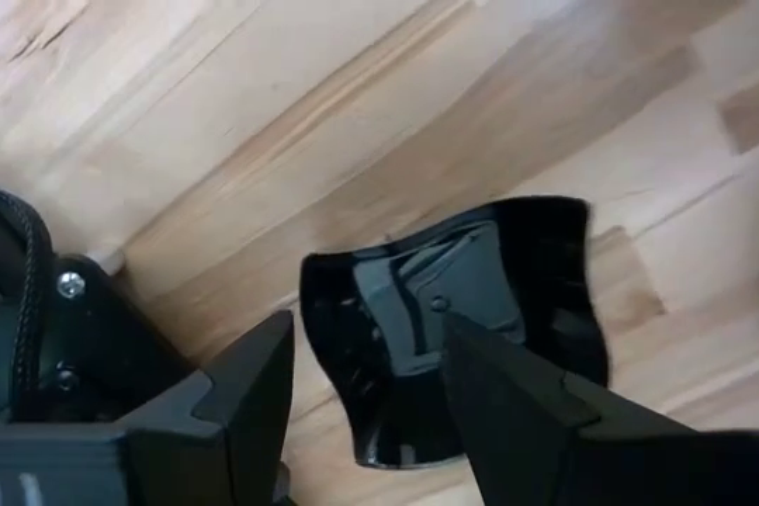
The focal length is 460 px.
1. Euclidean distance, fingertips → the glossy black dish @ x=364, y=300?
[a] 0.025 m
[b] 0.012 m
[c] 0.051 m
c
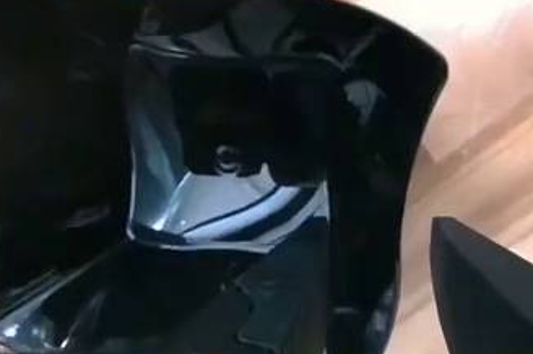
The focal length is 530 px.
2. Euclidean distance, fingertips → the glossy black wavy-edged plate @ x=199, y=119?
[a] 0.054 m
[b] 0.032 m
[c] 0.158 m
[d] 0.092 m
a
